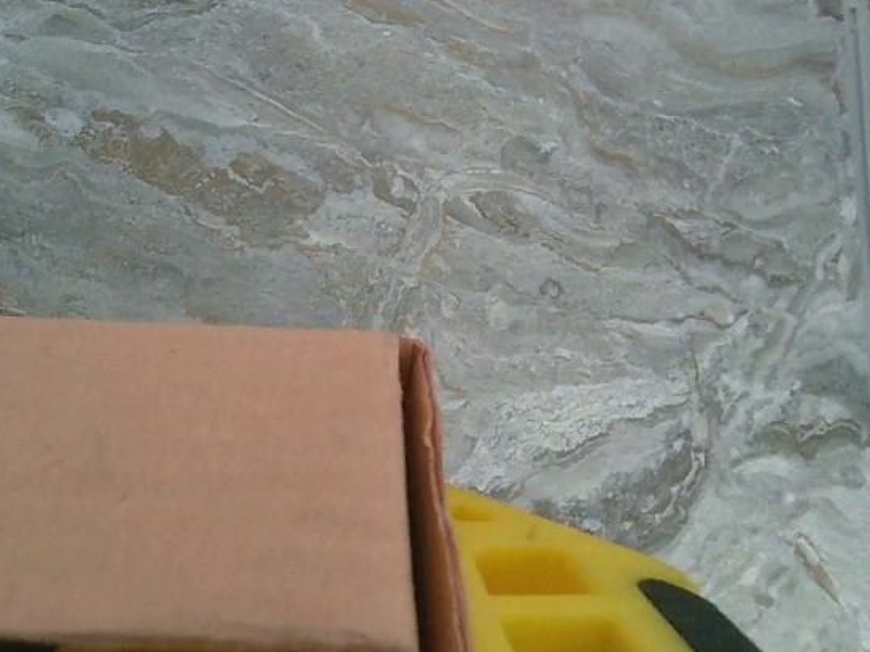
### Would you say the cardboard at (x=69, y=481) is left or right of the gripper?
Left, as far as I can tell.

